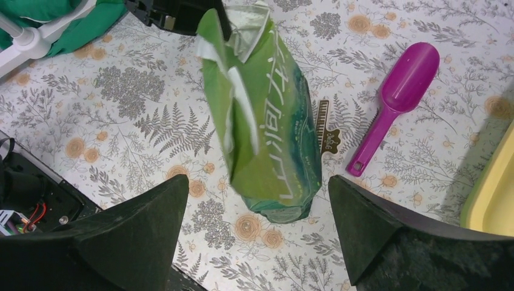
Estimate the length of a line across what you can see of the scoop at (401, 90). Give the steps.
Physical size ≈ 22.8 cm
Endpoints: (351, 174), (430, 44)
Apparent size = sqrt((430 - 351)^2 + (174 - 44)^2) = 152 px
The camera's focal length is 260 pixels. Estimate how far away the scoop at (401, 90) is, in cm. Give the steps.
Distance = focal length * physical size / apparent size = 260 * 22.8 / 152 = 39.0 cm
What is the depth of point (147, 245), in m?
0.10
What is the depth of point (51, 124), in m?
0.51
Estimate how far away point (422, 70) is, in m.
0.38
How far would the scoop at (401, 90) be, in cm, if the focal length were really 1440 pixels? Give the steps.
Distance = focal length * physical size / apparent size = 1440 * 22.8 / 152 = 216.0 cm
